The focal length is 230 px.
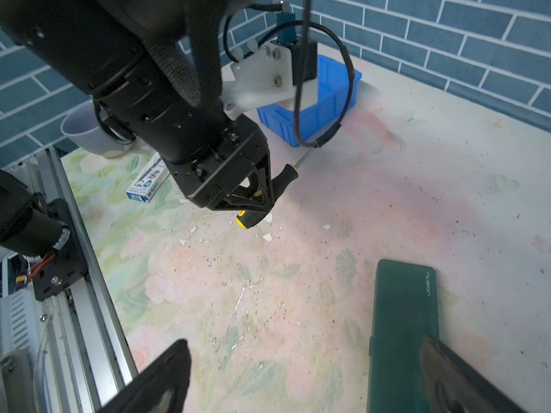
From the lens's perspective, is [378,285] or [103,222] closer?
[378,285]

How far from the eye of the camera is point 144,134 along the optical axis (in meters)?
0.157

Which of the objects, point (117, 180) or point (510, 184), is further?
point (117, 180)

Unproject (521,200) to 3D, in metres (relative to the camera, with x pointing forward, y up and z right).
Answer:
(0.318, 0.009, 0.374)

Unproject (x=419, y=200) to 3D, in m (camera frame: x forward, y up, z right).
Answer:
(0.352, 0.008, 0.231)

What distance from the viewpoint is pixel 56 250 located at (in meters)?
0.414

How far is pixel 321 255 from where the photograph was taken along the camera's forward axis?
335 millimetres

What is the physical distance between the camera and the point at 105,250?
0.417m

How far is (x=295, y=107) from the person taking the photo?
173 mm

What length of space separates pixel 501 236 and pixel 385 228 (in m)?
0.156

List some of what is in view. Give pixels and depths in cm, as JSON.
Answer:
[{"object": "dark green case", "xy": [405, 314], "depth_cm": 24.9}]

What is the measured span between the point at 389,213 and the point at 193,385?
340 millimetres

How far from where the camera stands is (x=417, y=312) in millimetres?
248

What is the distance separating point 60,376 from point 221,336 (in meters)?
0.210

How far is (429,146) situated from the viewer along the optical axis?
1.337 feet

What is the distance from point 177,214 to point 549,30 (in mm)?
677

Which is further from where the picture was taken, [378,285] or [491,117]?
[491,117]

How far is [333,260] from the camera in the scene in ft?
1.071
